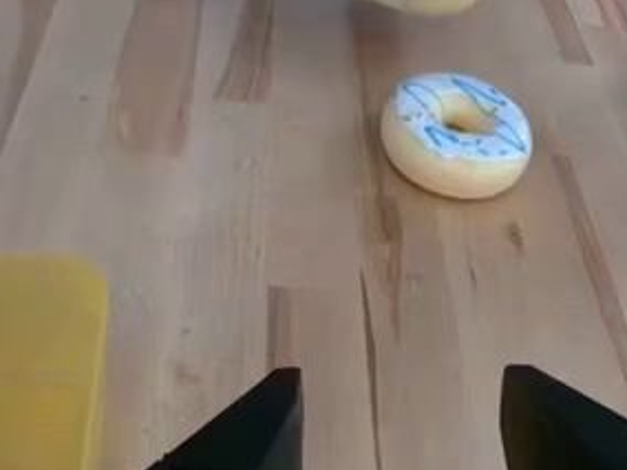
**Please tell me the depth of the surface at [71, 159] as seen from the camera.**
36.4cm

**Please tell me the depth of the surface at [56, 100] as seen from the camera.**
39.1cm

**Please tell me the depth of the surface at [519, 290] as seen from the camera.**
34.8cm

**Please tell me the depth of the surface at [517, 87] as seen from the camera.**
46.0cm

